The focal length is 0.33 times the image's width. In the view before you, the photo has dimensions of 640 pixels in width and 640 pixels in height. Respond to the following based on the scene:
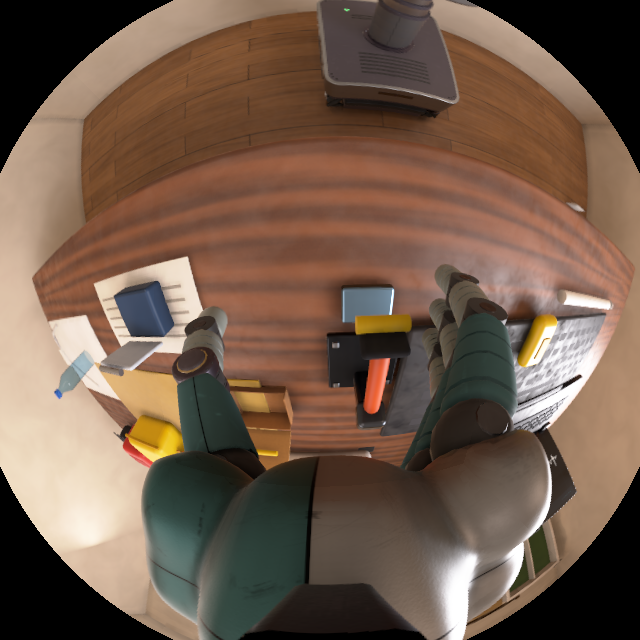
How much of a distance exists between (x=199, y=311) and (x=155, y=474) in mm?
347

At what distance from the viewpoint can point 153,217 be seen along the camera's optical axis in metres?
0.248

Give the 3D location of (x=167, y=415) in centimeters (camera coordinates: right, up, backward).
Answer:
(-52.5, -32.9, -54.6)

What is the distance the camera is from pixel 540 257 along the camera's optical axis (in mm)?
258

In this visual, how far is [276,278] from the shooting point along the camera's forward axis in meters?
0.310

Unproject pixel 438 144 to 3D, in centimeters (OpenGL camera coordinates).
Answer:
(58.9, 87.3, -67.9)

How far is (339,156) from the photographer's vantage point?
218mm

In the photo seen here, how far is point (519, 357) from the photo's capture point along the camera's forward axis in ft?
1.116

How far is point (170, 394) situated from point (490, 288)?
0.811 m

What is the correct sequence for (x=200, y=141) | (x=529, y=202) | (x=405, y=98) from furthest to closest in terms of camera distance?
(x=200, y=141)
(x=405, y=98)
(x=529, y=202)

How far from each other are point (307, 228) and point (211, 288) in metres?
0.185

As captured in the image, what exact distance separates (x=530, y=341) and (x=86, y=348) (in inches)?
51.50

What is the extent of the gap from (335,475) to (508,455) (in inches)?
1.60

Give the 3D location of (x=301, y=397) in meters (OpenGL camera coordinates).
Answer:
(-0.041, -0.173, -0.451)

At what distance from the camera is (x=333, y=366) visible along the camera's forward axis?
0.379 meters

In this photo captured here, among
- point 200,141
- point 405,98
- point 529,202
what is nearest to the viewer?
point 529,202

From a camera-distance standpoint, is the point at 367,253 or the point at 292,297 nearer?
the point at 367,253

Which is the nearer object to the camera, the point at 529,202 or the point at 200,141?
the point at 529,202

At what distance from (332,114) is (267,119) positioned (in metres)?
0.304

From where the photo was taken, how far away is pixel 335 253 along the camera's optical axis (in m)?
0.289

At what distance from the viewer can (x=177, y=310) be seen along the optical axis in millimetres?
335

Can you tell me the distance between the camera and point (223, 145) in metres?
0.712

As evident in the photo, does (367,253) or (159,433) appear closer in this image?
(367,253)
